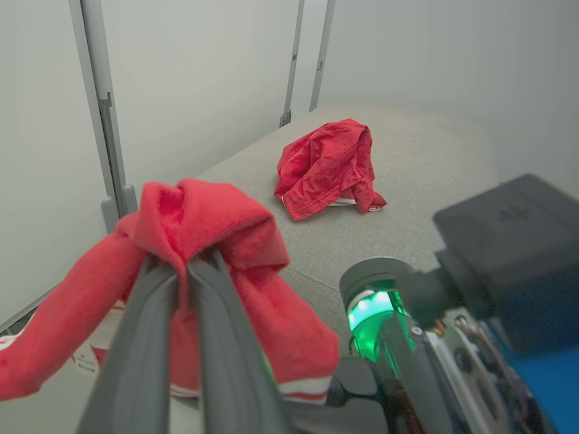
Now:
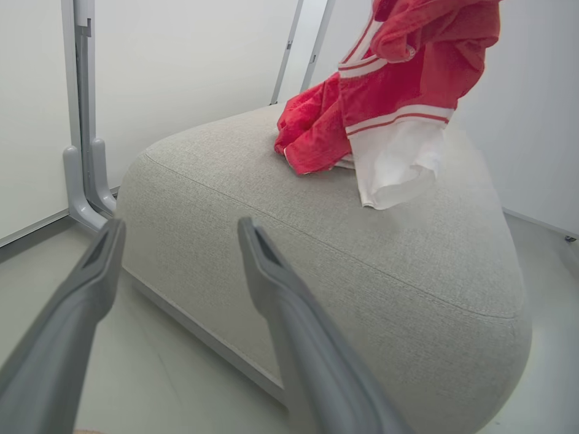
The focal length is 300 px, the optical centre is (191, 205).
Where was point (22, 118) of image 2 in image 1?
[66, 184]
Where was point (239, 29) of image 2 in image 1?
[242, 57]
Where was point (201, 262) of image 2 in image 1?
hidden
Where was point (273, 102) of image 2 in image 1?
[285, 115]
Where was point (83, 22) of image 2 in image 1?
[104, 96]
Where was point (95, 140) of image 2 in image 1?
[126, 186]
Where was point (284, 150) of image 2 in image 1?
[282, 198]
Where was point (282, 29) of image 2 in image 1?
[285, 43]
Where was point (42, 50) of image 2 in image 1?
[75, 128]
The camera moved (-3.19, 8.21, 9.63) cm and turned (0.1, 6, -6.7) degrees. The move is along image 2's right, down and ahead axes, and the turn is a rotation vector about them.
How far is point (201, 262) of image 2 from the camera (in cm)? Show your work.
In image 1: hidden, so can't triangulate
Depth by eye ~ 42.0 cm
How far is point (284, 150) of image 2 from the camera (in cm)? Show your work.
In image 1: (282, 198)
Lens distortion: small
Corrected for the turn = (282, 198) rotated by (-0.1, -6, 6.7) degrees = (249, 207)
Shift in y = 207 - 150 = 57 px
Pixels from centre = 207 - 205 = 2 px
Depth = (focal length * move down - pixels from centre * move ahead) / shift = (300 * 8.21 - 2 * 9.63) / 57 = (2463 - 19.26) / 57 = 2443.74 / 57 = 42.9 cm
